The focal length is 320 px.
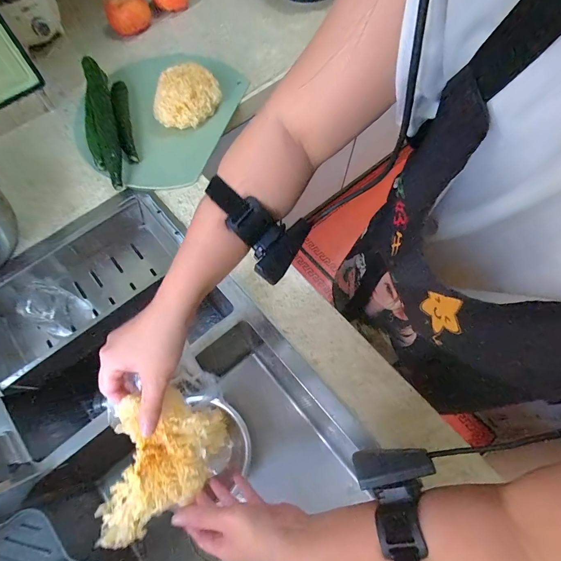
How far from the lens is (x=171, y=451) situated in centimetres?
31.7

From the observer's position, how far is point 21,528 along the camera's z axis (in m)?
0.343

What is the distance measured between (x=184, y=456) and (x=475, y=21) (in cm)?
40.6

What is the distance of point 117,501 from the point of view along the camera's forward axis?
0.308m

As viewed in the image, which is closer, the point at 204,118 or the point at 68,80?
the point at 204,118

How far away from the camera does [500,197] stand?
204mm

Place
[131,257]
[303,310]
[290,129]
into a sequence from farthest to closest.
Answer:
1. [131,257]
2. [303,310]
3. [290,129]

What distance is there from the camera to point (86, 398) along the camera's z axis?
1.908 feet

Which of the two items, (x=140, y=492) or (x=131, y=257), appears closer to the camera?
(x=140, y=492)

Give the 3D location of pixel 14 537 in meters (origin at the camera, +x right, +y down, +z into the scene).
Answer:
(-0.309, 0.298, 0.337)

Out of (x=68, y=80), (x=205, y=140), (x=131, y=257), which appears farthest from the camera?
(x=68, y=80)

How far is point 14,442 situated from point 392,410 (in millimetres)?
497

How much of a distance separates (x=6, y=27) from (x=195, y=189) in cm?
42.2

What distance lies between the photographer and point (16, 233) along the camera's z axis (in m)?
0.513

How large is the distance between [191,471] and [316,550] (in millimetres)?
144

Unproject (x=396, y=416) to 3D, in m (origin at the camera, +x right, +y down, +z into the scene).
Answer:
(0.149, 0.177, 0.411)

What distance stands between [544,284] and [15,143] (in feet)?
2.714

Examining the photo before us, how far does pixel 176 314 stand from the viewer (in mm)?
284

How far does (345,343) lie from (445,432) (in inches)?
6.60

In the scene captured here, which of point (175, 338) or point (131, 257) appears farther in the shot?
point (131, 257)

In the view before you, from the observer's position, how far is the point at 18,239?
0.514 m

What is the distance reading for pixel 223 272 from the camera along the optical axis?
31.1cm

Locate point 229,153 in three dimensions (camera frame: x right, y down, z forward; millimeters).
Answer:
(-48, -115, 298)
